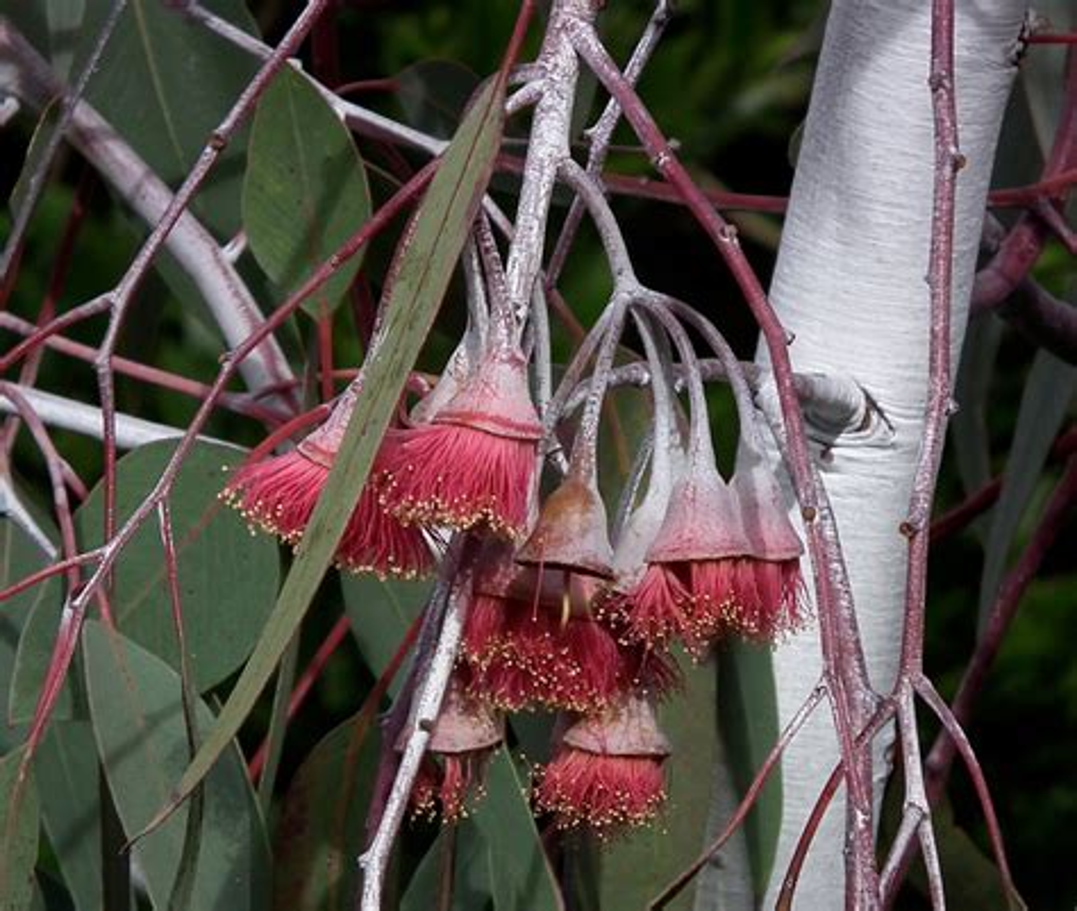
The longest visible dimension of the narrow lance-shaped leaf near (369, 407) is 13 cm.
